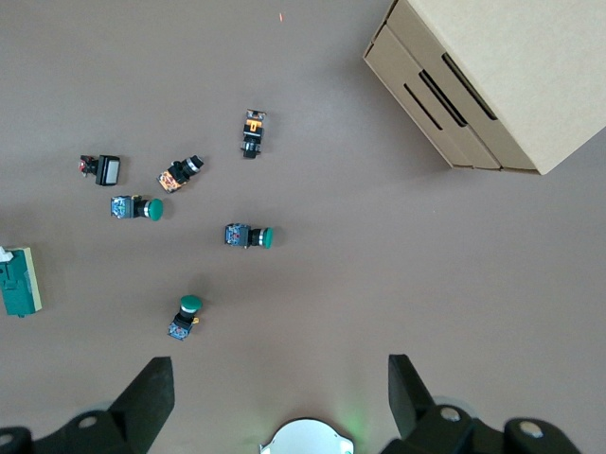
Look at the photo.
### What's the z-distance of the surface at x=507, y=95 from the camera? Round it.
37 cm

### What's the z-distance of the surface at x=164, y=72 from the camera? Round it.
60 cm

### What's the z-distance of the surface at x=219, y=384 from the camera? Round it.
72 cm

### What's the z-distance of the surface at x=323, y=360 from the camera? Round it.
70 cm

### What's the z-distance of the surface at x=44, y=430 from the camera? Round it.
74 cm

